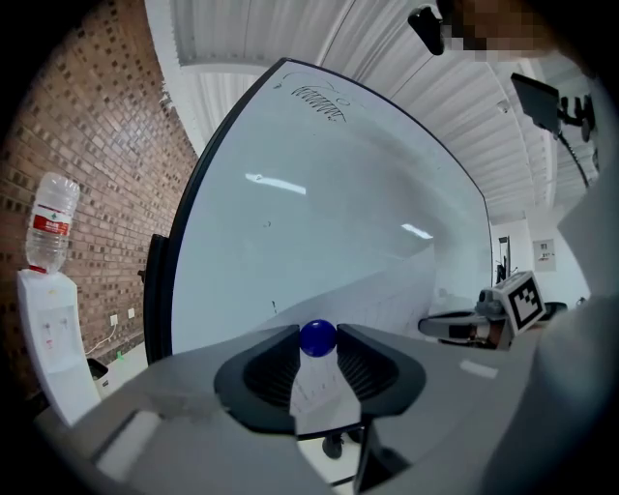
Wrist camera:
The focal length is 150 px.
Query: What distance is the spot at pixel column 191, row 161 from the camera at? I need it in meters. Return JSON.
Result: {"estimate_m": 1.39}
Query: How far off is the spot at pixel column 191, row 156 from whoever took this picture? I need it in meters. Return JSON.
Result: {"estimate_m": 1.34}
